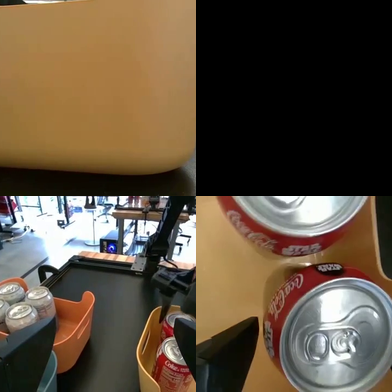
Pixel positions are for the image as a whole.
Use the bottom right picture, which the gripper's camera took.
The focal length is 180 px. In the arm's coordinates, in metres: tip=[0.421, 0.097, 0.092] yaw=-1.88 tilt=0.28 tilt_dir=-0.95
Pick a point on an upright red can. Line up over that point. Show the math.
Upright red can: pixel (333, 343)
Where the gripper would land: (317, 325)
Gap right in the picture ≈ -0.002 m
Gap up in the picture ≈ 0.004 m
Picture right, in the arm's axes = (cos(yaw), sin(yaw)) = (cos(-1.88), sin(-1.88)) = (-0.304, -0.953)
Picture up, in the arm's axes = (-sin(yaw), cos(yaw)) = (0.953, -0.304)
Move = gap right × picture right + gap up × picture up = -0.002 × (-0.304, -0.953) + 0.004 × (0.953, -0.304) = (0.004, 0.001) m
New position = tip + move = (0.421, 0.097) + (0.004, 0.001) = (0.425, 0.098) m
Distance to move = √(0.004² + 0.001²) = 0.004 m
Lined up before the move (within 0.02 m)? 0.004 < 0.02, so yes
